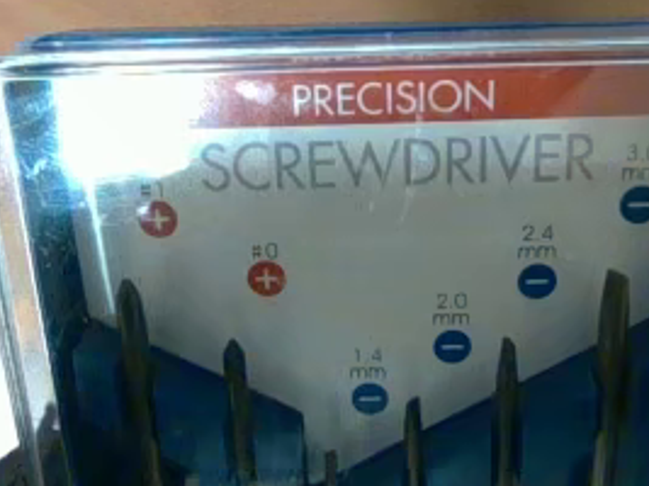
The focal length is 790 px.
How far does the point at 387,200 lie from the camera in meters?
0.073

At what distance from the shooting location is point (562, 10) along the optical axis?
0.854 feet

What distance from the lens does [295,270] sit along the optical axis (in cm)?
7.5

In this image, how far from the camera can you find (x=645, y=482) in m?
0.082

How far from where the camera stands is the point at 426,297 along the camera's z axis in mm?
76
